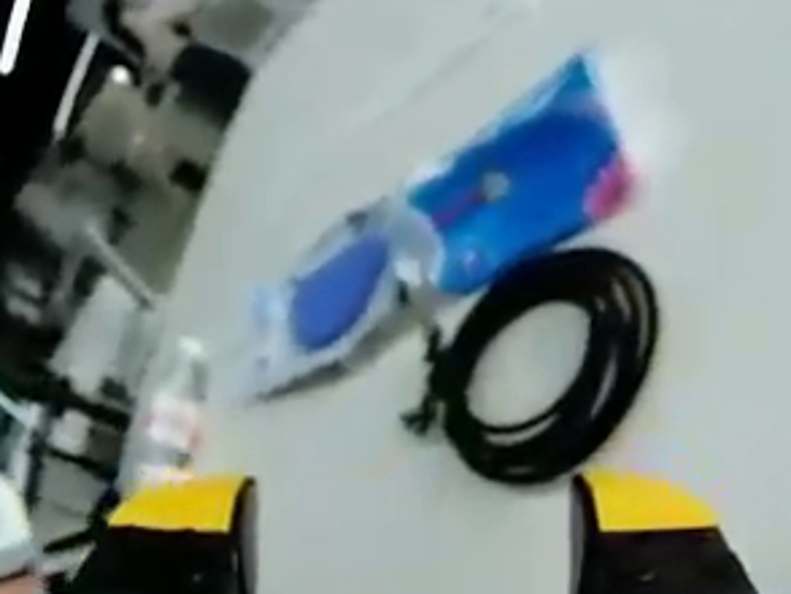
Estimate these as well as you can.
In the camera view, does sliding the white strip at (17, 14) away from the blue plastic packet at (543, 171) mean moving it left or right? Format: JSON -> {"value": "left"}
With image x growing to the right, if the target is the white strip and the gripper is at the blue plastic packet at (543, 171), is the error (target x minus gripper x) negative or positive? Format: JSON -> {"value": "negative"}
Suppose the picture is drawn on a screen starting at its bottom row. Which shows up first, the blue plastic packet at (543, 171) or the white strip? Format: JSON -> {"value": "the blue plastic packet"}
